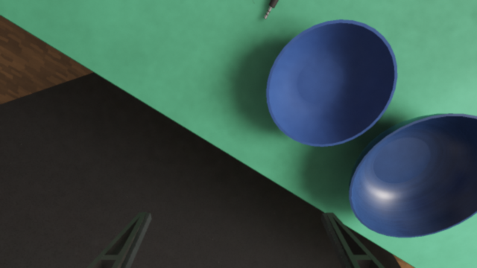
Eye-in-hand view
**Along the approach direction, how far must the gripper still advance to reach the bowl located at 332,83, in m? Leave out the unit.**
0.208

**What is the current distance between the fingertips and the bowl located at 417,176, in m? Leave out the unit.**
0.363

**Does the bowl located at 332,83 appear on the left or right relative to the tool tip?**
right

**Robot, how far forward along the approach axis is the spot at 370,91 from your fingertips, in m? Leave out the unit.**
0.189

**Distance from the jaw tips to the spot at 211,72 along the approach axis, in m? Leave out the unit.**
0.215

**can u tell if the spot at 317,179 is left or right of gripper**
right

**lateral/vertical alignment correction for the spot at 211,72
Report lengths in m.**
left: 0.032 and up: 0.030

